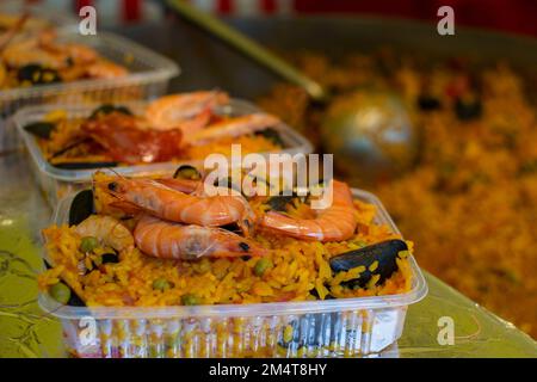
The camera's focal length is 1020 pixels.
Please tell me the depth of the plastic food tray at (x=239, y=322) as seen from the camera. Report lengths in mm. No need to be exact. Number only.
459
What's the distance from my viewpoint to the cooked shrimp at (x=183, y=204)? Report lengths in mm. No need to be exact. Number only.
484
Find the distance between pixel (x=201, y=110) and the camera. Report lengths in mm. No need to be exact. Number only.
705
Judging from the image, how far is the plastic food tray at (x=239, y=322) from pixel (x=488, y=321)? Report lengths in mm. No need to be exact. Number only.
136
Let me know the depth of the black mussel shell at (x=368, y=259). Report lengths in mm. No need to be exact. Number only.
485
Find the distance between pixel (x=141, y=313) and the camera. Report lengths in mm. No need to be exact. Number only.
448
